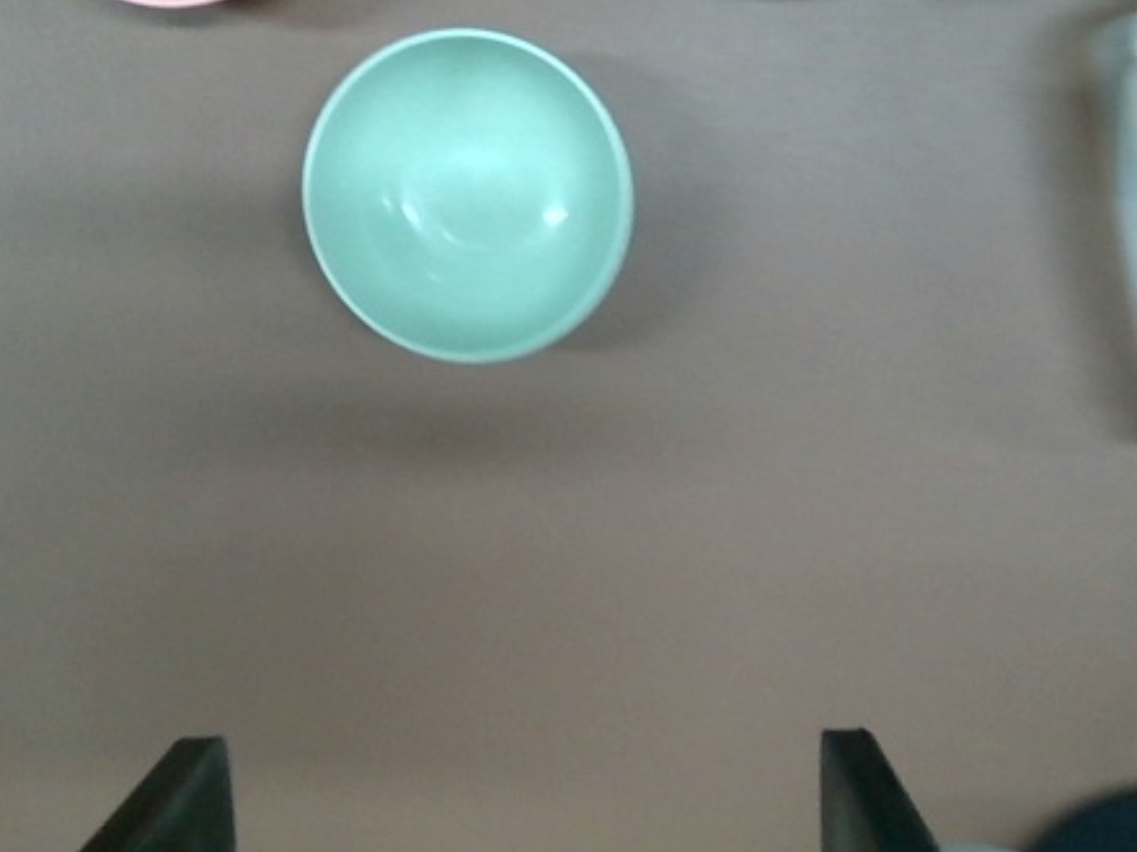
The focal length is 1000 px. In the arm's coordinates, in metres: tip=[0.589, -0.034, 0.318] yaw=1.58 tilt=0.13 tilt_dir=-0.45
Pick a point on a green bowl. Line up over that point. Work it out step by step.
Green bowl: pixel (466, 171)
Going straight down, the gripper lands at: (603, 353)
Offset right in the image ≈ -0.060 m
Offset up in the image ≈ 0.087 m
Image right, in the arm's axes = (cos(yaw), sin(yaw)) = (cos(1.58), sin(1.58)) = (-0.009, 1.000)
Image up, in the arm's axes = (-sin(yaw), cos(yaw)) = (-1.000, -0.009)
Move = offset right × image right + offset up × image up = -0.060 × (-0.009, 1.000) + 0.087 × (-1.000, -0.009) = (-0.086, -0.061) m
Goal = tip + move = (0.589, -0.034) + (-0.086, -0.061) = (0.503, -0.095) m
Length of the move = √((-0.086)² + (-0.061)²) = 0.105 m
Already lined up (within 0.02 m)? 0.105 ≥ 0.02, so no
